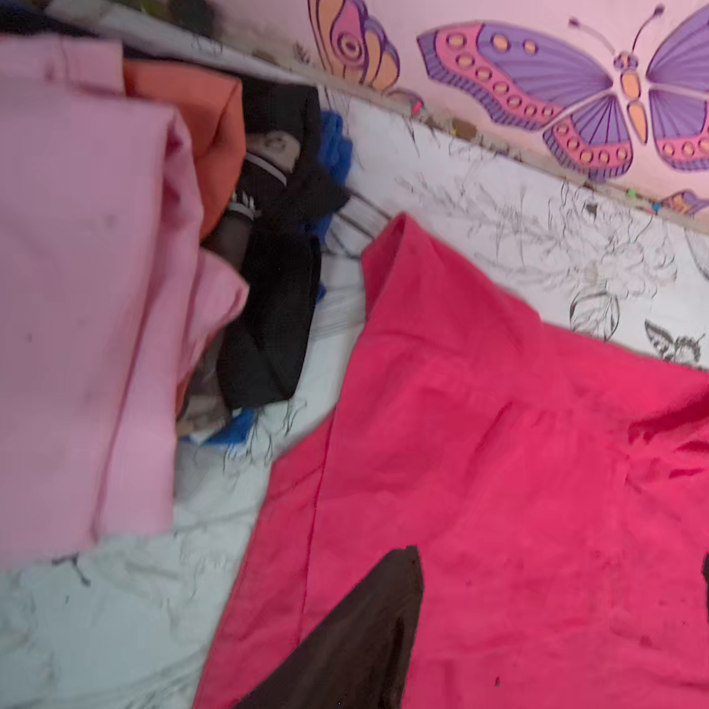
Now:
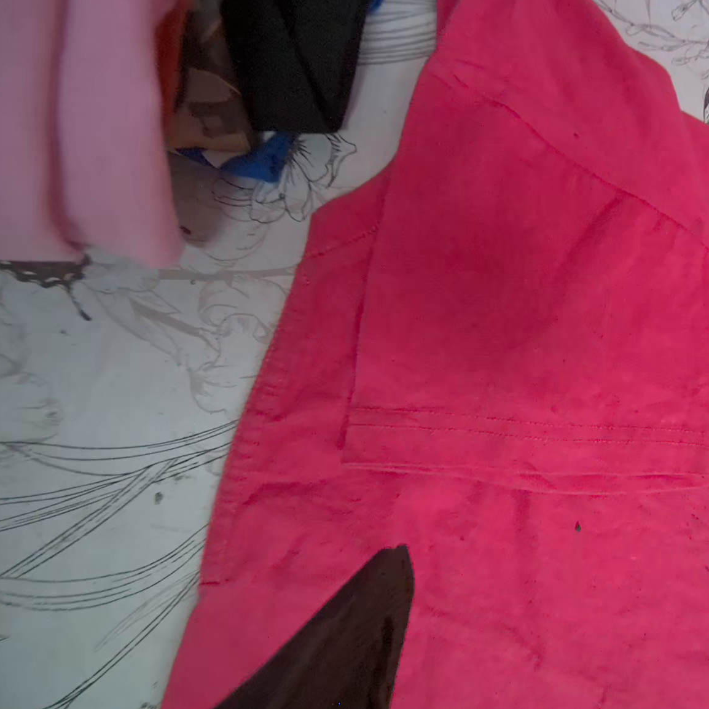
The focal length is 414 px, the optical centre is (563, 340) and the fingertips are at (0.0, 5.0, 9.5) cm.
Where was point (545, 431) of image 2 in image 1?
[463, 603]
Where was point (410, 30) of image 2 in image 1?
[346, 308]
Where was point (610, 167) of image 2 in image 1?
[498, 383]
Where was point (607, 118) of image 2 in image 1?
[493, 347]
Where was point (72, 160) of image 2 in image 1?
[110, 492]
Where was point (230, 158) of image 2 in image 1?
[210, 435]
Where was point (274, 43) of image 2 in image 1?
[247, 356]
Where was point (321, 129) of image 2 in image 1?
[280, 399]
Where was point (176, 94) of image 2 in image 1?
[178, 413]
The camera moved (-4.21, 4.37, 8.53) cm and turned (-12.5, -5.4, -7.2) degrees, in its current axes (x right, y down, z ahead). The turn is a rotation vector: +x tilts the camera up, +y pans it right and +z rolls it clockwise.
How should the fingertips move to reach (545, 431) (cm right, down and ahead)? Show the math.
Same point in image 1: (463, 603)
Lens distortion: small
Without the rotation = (463, 603) rotated by (12.5, 5.4, 7.2) degrees = (488, 476)
Shift in x = 488 - 545 = -57 px
Pixels from centre = 488 - 563 = -75 px
Depth = (focal length * move right - pixels from centre * move ahead) / shift = (414 * (-4.21) - (-75) * 8.53) / (-57) = (-1742.94 - (-639.75)) / (-57) = -1103.19 / (-57) = 19.4 cm
Right of the camera ≈ -0.9 cm
Down from the camera ≈ 4.0 cm
Offset = (right, down, depth) - fingertips = (-0.9, 4.0, 19.4) - (0.0, 5.0, 9.5) = (-0.9, -1.0, 9.9) cm
Between the fingers? no
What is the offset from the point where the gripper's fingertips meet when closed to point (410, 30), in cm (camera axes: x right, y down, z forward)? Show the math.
Same point in image 1: (346, 308)
Lens distortion: small, but non-square pixels can throw off triangulation
Depth ≈ 20.6 cm
Right of the camera ≈ -7.6 cm
Down from the camera ≈ -14.5 cm
Offset = (right, down, depth) - fingertips = (-7.6, -14.5, 20.6) - (0.0, 5.0, 9.5) = (-7.6, -19.5, 11.1) cm
Between the fingers? no
